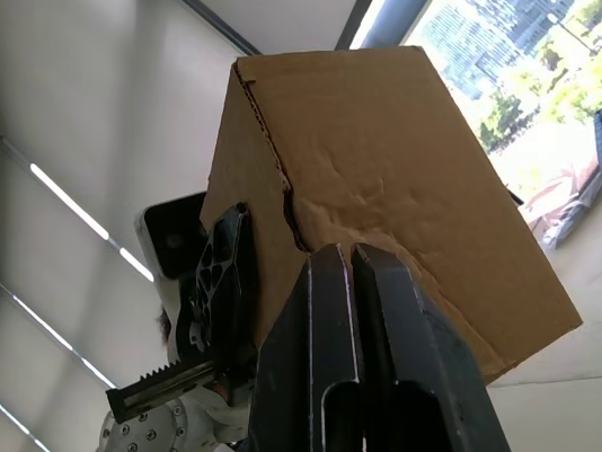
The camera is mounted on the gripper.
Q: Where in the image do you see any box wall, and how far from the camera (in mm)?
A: (410, 175), 130 mm
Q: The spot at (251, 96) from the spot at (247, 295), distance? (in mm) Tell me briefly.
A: It's about 66 mm.
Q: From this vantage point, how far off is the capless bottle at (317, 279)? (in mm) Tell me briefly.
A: I don't see a capless bottle.
